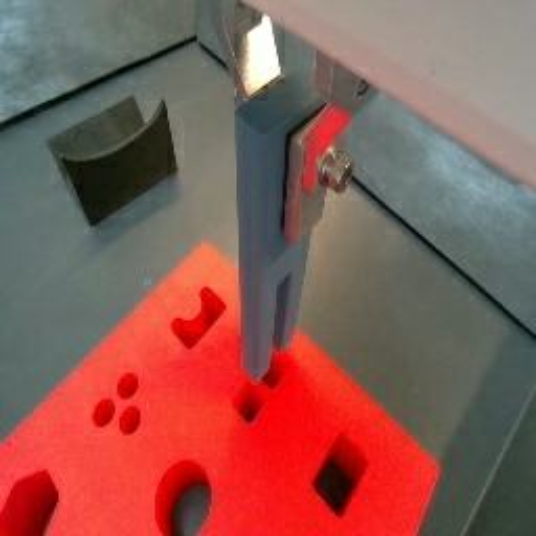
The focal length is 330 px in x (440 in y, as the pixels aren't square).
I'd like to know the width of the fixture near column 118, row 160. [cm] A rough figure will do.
Somewhere near 12 cm.
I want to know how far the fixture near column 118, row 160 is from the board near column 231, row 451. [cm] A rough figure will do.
28 cm or so.
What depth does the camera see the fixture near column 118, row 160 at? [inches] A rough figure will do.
Approximately 14 in.
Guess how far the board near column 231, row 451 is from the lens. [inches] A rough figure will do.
The board near column 231, row 451 sits about 9 in away.
